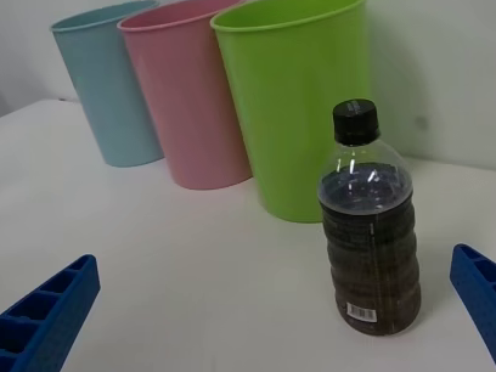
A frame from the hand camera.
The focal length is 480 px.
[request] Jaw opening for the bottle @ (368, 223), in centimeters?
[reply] About 6.5 cm
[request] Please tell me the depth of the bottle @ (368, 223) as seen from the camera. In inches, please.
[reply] About 12.7 in
